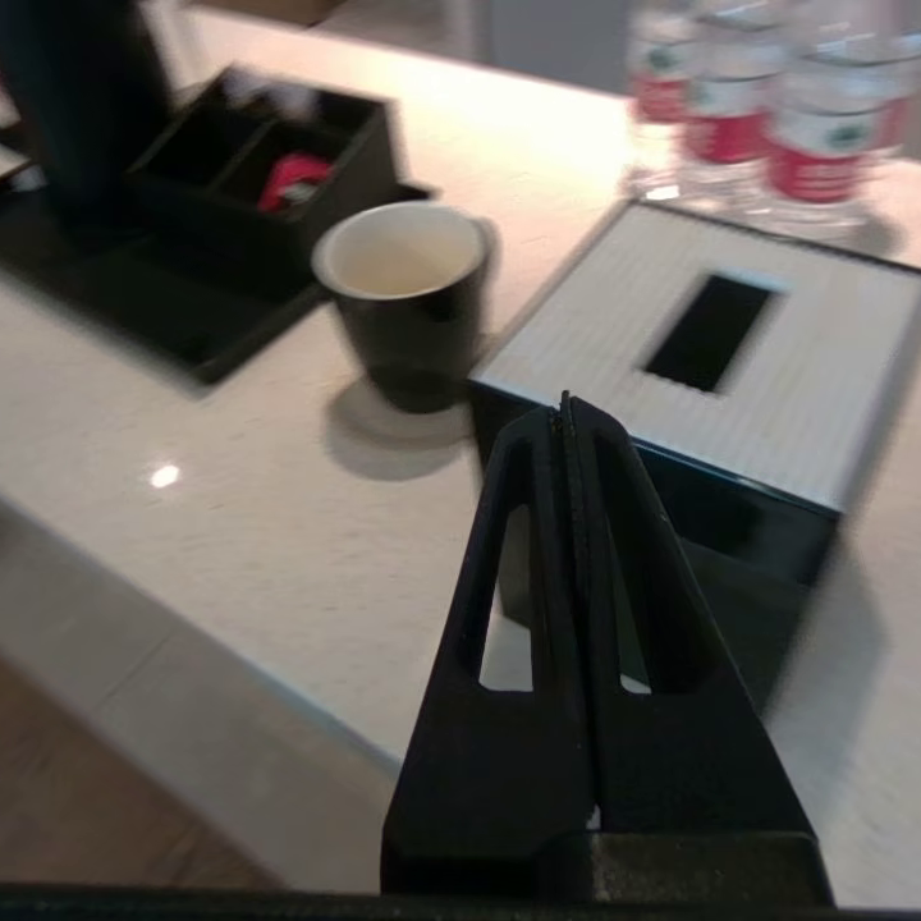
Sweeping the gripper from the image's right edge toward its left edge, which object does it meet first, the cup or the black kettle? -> the cup
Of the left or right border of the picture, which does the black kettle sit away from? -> right
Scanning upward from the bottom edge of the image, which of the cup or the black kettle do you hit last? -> the black kettle
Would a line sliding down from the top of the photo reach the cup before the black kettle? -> no
